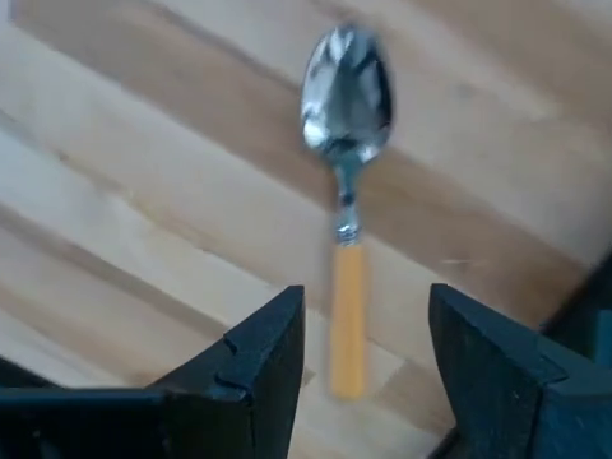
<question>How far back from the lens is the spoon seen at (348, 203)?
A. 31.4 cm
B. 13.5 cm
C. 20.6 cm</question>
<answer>C.</answer>
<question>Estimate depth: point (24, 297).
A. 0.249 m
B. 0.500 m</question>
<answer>A.</answer>
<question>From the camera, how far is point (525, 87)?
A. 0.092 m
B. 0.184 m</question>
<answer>B.</answer>
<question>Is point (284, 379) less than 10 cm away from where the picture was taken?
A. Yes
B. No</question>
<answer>A.</answer>
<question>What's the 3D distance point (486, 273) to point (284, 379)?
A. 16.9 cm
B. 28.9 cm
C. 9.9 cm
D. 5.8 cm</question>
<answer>A.</answer>
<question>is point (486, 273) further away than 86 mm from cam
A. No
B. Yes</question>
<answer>B.</answer>
